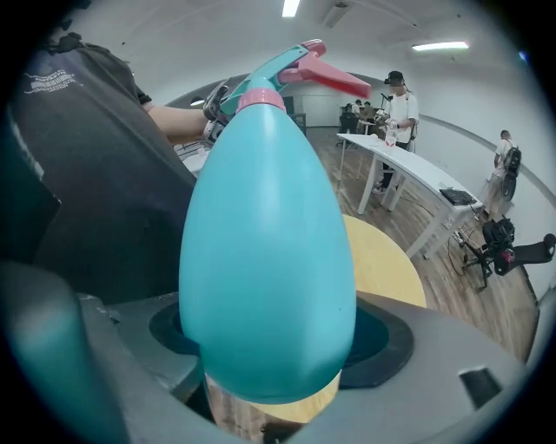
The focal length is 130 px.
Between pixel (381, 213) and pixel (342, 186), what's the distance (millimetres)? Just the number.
837
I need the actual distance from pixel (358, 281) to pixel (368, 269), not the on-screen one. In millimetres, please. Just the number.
60
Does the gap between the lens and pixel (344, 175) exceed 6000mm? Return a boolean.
False
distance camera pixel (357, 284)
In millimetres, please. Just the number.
328
